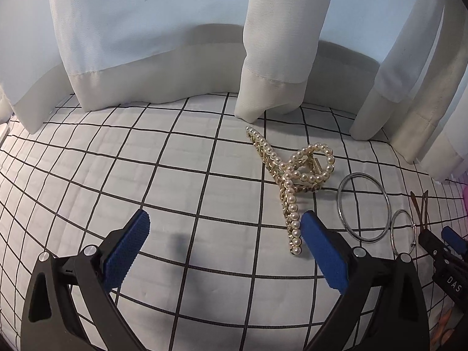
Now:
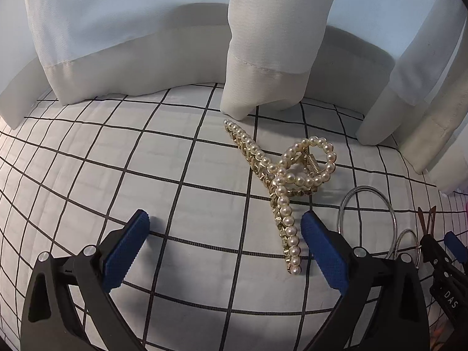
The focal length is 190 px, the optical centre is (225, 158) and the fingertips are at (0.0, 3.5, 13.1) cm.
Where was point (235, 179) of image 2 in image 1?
[251, 167]
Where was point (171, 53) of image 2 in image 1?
[190, 66]
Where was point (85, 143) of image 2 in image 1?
[115, 144]
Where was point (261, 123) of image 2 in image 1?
[269, 124]
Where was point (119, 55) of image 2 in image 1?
[144, 67]
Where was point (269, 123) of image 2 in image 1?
[275, 124]
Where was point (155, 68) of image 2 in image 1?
[177, 79]
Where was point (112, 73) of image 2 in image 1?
[138, 83]
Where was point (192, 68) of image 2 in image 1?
[208, 80]
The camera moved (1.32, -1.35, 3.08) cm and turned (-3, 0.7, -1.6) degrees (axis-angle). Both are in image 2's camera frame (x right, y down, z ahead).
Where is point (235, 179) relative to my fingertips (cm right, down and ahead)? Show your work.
In image 1: (251, 167)
Lens distortion: small
Without the rotation = (251, 167) rotated by (3, -0.7, 1.6) degrees = (248, 158)
Disparity in y = 158 − 179 = -21 px
Pixels from centre = 158 − 158 = 0 px
Depth = (focal length × move down − pixels from centre × move ahead) / disparity = (190 × (-1.35) − 0 × 3.08) / (-21) = (-256.5 − 0) / (-21) = -256.5 / (-21) = 12.2 cm
Right of the camera = (x − centre x) × depth / focal length = (235 − 225) × 12.2 / 190 = 0.6 cm
Down from the camera = (y − centre y) × depth / focal length = (179 − 158) × 12.2 / 190 = 1.3 cm
Offset = (right, down, depth) − fingertips = (0.6, 1.3, 12.2) − (0.0, 3.5, 13.1) = (0.6, -2.2, -0.9) cm
Between the fingers? no
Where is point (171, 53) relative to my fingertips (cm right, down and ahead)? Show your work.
In image 1: (190, 66)
Lens distortion: too large to triangulate
Estimated depth ≈ 15.5 cm
Right of the camera ≈ -5.2 cm
Down from the camera ≈ -10.0 cm
Offset = (right, down, depth) − fingertips = (-5.2, -10.0, 15.5) − (0.0, 3.5, 13.1) = (-5.2, -13.5, 2.4) cm
Between the fingers? no
